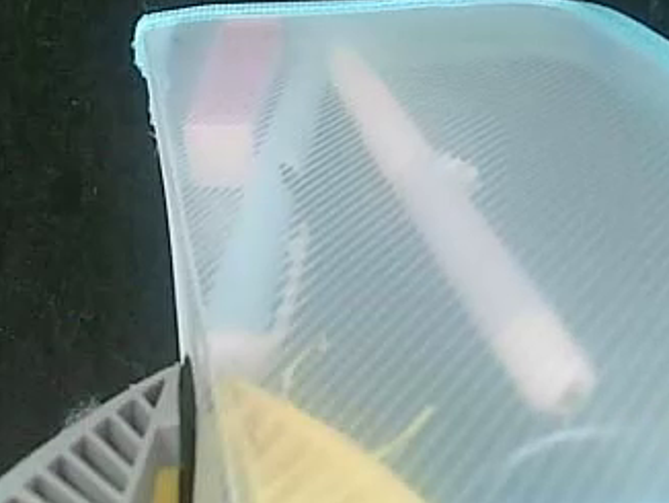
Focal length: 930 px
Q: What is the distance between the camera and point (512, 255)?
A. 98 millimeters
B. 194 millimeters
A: B
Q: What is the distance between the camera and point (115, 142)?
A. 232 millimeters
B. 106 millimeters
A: A
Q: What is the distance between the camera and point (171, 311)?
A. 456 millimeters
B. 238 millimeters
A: B
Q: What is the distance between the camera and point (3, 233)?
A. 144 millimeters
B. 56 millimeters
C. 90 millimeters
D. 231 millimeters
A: D
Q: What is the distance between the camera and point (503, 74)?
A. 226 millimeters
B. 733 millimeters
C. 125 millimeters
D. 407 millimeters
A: A
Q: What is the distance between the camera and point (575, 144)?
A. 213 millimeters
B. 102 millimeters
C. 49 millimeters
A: A
